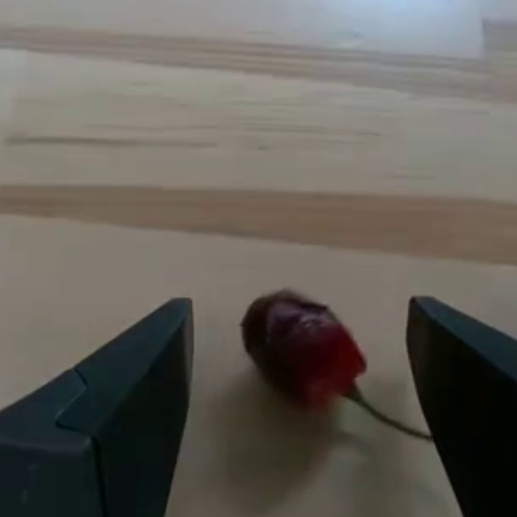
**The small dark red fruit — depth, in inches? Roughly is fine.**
4 in.

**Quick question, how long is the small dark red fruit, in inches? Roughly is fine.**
1 in.

